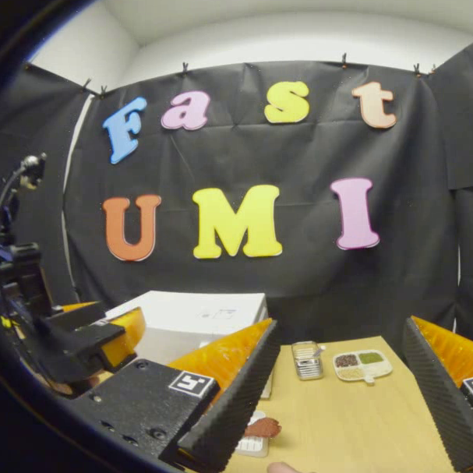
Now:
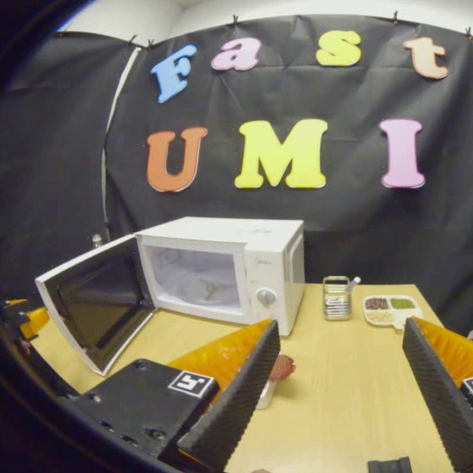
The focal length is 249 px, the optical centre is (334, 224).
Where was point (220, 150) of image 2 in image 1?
[176, 219]
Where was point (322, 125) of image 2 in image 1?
[274, 191]
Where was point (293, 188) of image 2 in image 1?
[251, 257]
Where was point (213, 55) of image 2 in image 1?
[163, 111]
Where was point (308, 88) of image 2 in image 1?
[257, 150]
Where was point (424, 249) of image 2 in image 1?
[386, 302]
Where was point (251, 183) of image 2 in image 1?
[209, 254]
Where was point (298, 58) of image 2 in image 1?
[246, 116]
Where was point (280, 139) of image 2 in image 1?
[234, 208]
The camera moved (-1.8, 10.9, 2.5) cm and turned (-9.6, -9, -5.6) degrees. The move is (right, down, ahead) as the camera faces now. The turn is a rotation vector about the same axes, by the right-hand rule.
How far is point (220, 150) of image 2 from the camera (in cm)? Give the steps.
Match in image 1: (176, 219)
Lens distortion: too large to triangulate
Depth ≈ 90.4 cm
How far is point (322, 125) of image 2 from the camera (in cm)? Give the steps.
Match in image 1: (274, 191)
Lens distortion: too large to triangulate
Depth ≈ 89.5 cm
